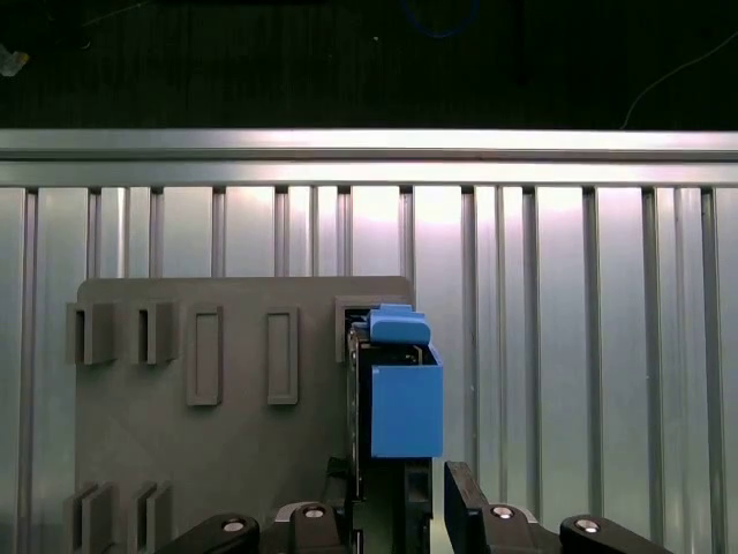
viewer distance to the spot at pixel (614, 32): 1118 mm
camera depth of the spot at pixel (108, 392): 276 mm
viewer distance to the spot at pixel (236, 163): 289 mm
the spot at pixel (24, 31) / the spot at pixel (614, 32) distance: 1429 mm
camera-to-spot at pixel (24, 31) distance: 1078 mm
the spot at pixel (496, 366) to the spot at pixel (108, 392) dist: 241 mm
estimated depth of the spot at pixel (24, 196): 284 mm
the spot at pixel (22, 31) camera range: 1077 mm
